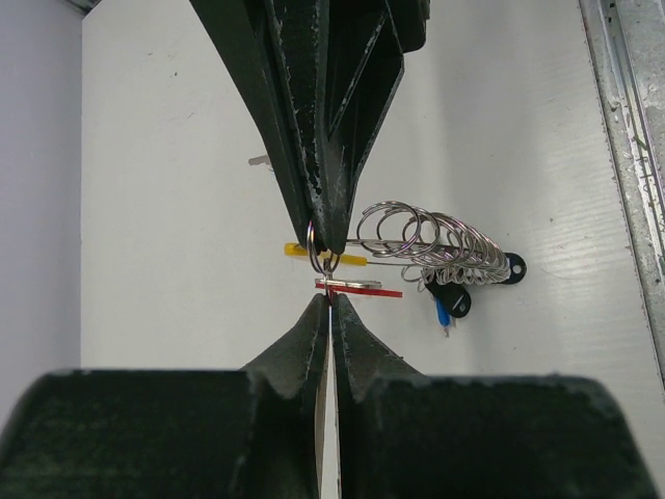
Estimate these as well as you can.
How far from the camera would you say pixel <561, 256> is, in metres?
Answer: 0.271
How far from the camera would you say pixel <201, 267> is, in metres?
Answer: 0.473
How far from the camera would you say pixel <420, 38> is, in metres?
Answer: 0.149
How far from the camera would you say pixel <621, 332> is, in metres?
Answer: 0.249
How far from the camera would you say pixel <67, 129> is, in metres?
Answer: 0.675
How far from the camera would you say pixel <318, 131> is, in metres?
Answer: 0.116
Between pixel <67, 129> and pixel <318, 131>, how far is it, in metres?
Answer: 0.733
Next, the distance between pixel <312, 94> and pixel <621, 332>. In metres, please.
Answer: 0.248
